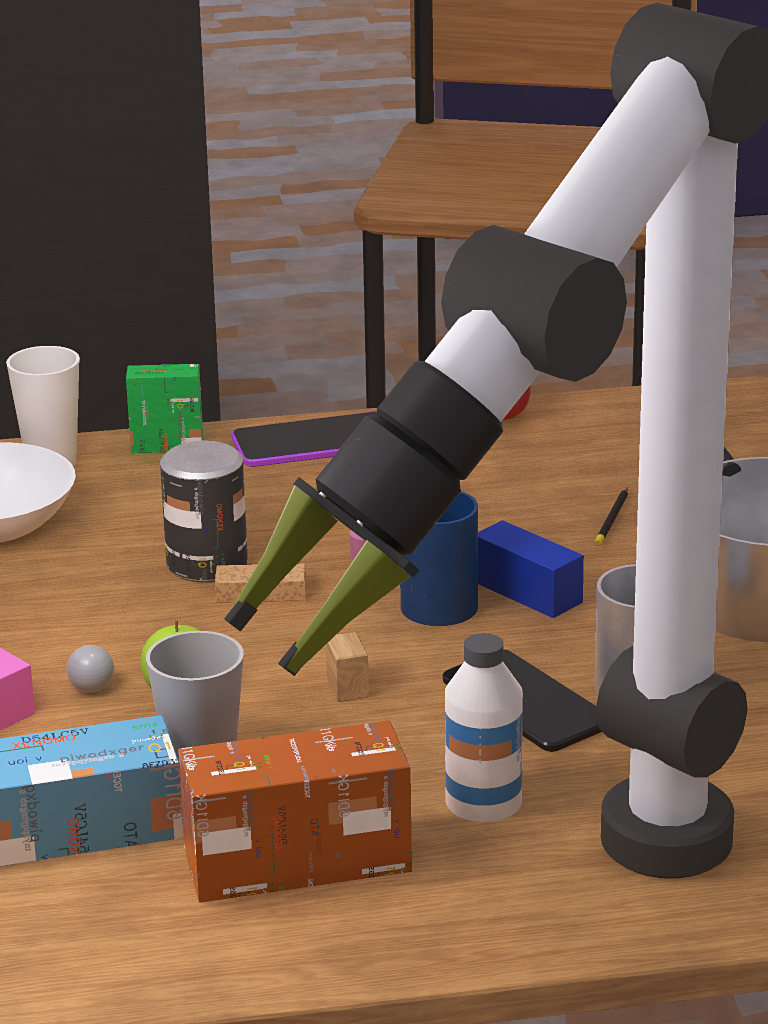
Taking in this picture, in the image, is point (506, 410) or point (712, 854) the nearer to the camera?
point (506, 410)

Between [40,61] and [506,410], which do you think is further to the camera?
[40,61]

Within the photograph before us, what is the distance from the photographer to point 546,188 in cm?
368.1

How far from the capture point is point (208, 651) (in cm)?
207.4

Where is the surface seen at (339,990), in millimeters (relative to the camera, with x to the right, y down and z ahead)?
(-31, 334, 1830)

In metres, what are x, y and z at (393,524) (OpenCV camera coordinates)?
(0.006, 0.007, 1.537)

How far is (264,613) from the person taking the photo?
2308mm

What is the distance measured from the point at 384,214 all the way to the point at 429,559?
142.3cm

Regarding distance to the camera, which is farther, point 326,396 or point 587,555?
point 326,396

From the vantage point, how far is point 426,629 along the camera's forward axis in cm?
227.7

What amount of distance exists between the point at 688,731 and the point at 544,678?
321mm

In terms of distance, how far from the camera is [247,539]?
95.75 inches

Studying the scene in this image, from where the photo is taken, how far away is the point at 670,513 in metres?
1.82

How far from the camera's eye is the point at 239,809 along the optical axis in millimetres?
1896

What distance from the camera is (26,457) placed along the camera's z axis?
2.51 m

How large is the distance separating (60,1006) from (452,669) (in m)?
0.52

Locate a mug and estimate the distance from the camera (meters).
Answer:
(445,569), 2.257 meters

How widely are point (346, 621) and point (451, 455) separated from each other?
11.7 cm
